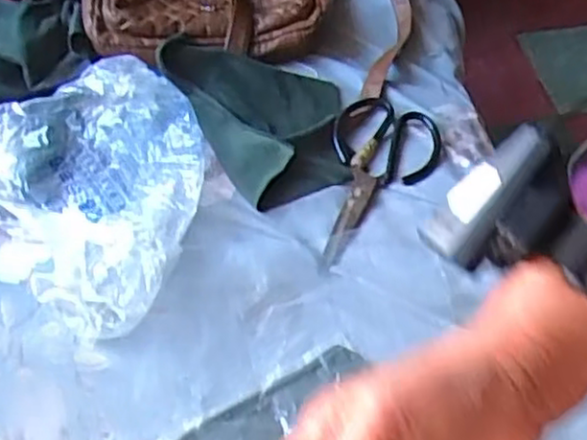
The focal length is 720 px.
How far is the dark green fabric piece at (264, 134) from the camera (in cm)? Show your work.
Edges: (181, 38), (285, 202)
Physical size ≈ 20.5 cm
Size in pixels = sqrt((285 - 181)^2 + (202 - 38)^2) = 194 px
Depth = focal length * physical size / size in pixels = 720 * 20.5 / 194 = 76.1 cm
